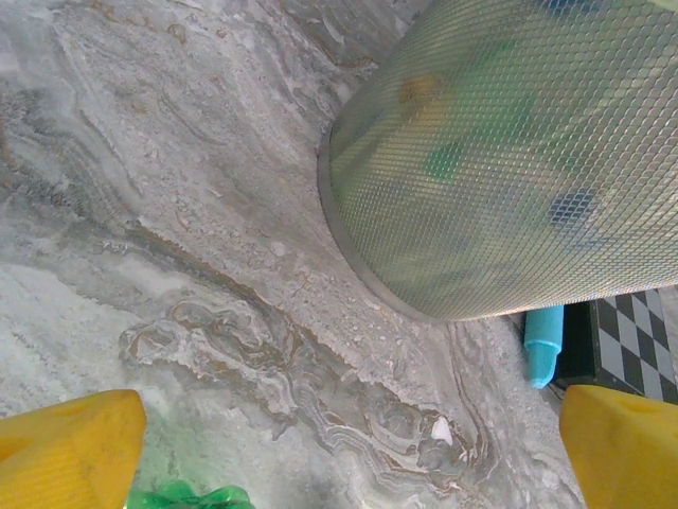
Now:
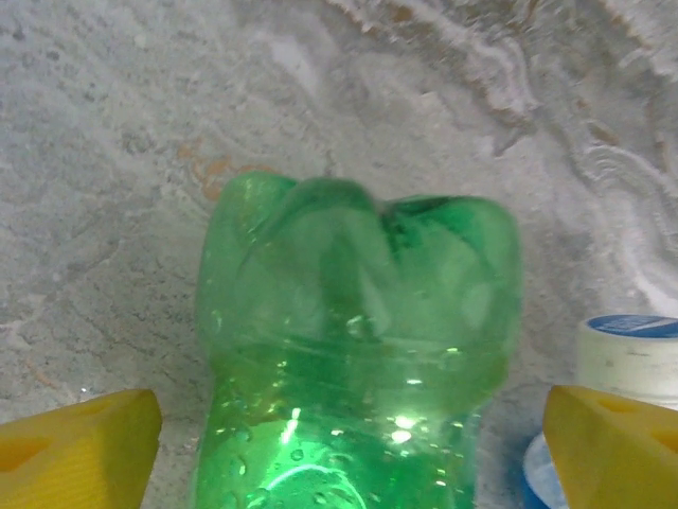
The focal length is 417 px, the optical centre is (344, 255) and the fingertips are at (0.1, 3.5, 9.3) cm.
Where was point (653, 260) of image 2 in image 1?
[370, 492]
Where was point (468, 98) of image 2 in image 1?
[258, 408]
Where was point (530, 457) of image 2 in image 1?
out of view
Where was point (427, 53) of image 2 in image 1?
[234, 386]
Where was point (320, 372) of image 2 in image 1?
out of view
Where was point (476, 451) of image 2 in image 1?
out of view
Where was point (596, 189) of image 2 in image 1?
[333, 452]
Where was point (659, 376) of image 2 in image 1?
out of view
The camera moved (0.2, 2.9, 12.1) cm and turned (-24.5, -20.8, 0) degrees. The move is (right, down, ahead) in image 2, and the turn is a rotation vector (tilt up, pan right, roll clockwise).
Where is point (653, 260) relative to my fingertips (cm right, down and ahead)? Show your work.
Match in image 1: (370, 492)
Lens distortion: small
Corrected for the turn = (370, 492) rotated by (24.5, 20.8, 0) degrees = (520, 301)
Shift in x = 520 - 653 = -133 px
Pixels from centre = 520 - 344 = 176 px
Depth = (focal length * move right - pixels from centre * move ahead) / shift = (417 * 0.2 - 176 * 12.1) / (-133) = (83.4 - 2129.6) / (-133) = -2046.2 / (-133) = 15.4 cm
Right of the camera ≈ 11.6 cm
Down from the camera ≈ 0.2 cm
From the fingertips = (right, down, depth) - fingertips = (11.6, 0.2, 15.4) - (0.1, 3.5, 9.3) = (11.5, -3.3, 6.1) cm
Between the fingers? no
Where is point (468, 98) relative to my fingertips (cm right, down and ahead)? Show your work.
Match in image 1: (258, 408)
Lens distortion: small
Corrected for the turn = (258, 408) rotated by (24.5, 20.8, 0) degrees = (414, 221)
Shift in y = 221 - 98 = 123 px
Pixels from centre = 221 - 255 = -34 px
Depth = (focal length * move down - pixels from centre * move ahead) / shift = (417 * 2.9 - (-34) * 12.1) / 123 = (1209.3 - (-411.4)) / 123 = 1620.7 / 123 = 13.2 cm
Right of the camera = (x - centre x) * depth / focal length = (468 - 344) * 13.2 / 417 = 3.9 cm
Down from the camera = (y - centre y) * depth / focal length = (98 - 255) * 13.2 / 417 = -5.0 cm
From the fingertips = (right, down, depth) - fingertips = (3.9, -5.0, 13.2) - (0.1, 3.5, 9.3) = (3.8, -8.5, 3.9) cm
Between the fingers? no
